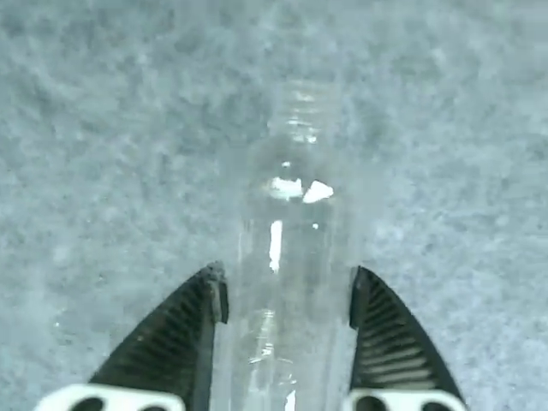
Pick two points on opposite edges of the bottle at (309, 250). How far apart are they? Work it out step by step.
True span ≈ 3.7 cm
Endpoints: (240, 243), (348, 254)
Span in the image = √((348 − 240)² + (254 − 243)²) = 109 px
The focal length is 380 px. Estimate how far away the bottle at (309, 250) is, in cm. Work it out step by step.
Distance from the camera = focal length × true span ÷ span in the image = 380 × 3.7 ÷ 109 = 12.9 cm
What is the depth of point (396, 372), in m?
0.084
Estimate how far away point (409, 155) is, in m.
0.126
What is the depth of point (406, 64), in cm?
11.6
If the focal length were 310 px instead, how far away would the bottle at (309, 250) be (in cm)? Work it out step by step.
Distance from the camera = focal length × true span ÷ span in the image = 310 × 3.7 ÷ 109 = 10.5 cm
